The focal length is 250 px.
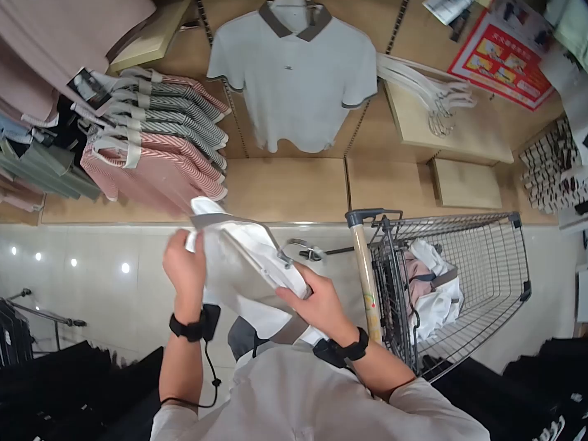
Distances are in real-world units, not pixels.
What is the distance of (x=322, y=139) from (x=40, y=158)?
1.17 metres

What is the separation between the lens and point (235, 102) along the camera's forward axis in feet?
3.17

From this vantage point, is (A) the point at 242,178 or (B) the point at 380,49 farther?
(A) the point at 242,178

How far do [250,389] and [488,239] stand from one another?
1.17 m

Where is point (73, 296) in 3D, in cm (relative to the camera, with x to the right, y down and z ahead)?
(-166.9, 58.1, 132.1)

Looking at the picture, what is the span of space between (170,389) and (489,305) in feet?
3.82

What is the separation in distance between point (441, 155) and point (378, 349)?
140.7cm

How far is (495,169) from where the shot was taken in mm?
1393

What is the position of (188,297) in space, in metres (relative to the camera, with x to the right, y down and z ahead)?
(-0.164, 0.121, 0.361)

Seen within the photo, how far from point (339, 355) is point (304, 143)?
93.9 centimetres

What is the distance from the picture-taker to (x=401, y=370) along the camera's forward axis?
0.36 meters

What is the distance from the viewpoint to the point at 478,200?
1.36 meters

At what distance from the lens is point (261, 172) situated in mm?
1443

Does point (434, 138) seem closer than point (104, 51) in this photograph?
No

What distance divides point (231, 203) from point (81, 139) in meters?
0.86

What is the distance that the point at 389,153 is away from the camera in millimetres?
1433

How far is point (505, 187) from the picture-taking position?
4.558 ft

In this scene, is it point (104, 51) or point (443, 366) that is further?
point (443, 366)

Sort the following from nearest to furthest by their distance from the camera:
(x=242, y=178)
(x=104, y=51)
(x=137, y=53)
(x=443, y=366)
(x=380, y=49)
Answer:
1. (x=104, y=51)
2. (x=137, y=53)
3. (x=443, y=366)
4. (x=380, y=49)
5. (x=242, y=178)

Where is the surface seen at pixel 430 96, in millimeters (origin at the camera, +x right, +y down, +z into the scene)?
(466, -411, 685)

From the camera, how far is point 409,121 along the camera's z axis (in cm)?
71.8

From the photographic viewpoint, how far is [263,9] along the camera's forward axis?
48.5cm

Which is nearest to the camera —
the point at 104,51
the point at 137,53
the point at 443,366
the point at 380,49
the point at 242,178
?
the point at 104,51
